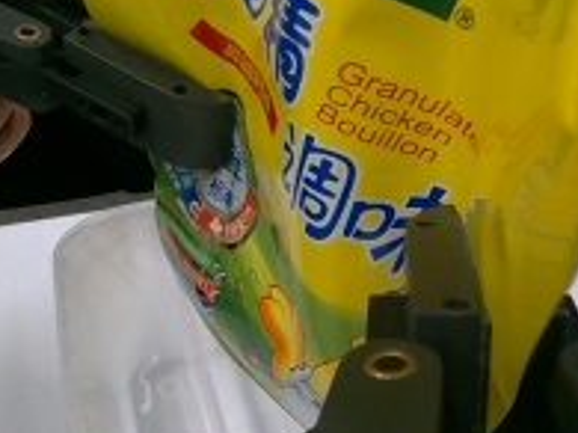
<question>Tell me how far into the scene pixel x=87, y=25 sits, measured from the camera. Tell me briefly.</question>
<answer>It's about 162 mm away.</answer>
<question>i need the depth for the printed pouch at x=419, y=81
Tell me briefly.</question>
<answer>Estimated at 101 mm.</answer>
<question>Give me the range from the camera to pixel x=7, y=283. Tell me briefly.</question>
<answer>It's about 388 mm away.</answer>
<question>Judge whether pixel x=256, y=206 lies more than 300 mm away from the camera. True or false?</question>
<answer>false</answer>
<question>What's the distance to pixel x=123, y=295 from the camera position? Tell me briefly.</question>
<answer>About 309 mm.</answer>
<question>Distance of pixel x=69, y=84 from the lens? Tell me briefly.</question>
<answer>Around 162 mm.</answer>
<question>Compute the depth of pixel x=188, y=63 in camera coordinates. Tell me briefly.</question>
<answer>157 mm or so.</answer>
